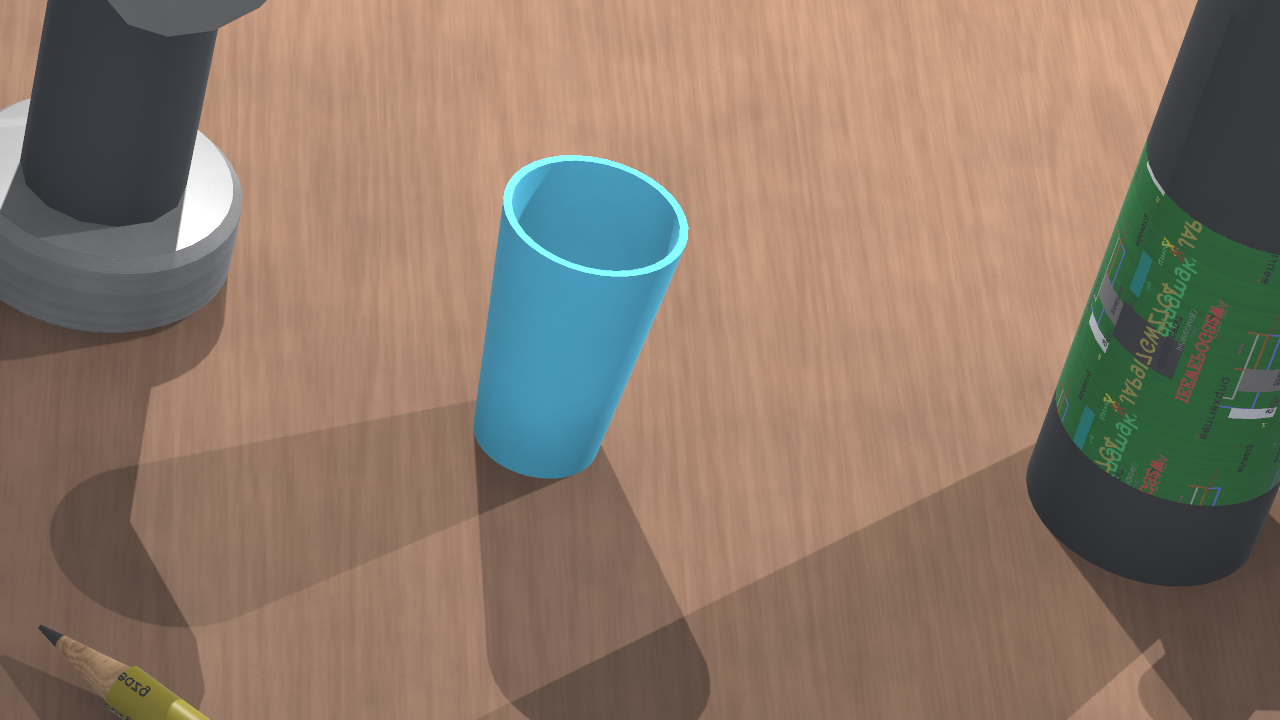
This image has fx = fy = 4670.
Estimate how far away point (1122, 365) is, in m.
1.633
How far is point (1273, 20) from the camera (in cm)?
153.5
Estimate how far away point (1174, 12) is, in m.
1.962
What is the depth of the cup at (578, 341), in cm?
167.3
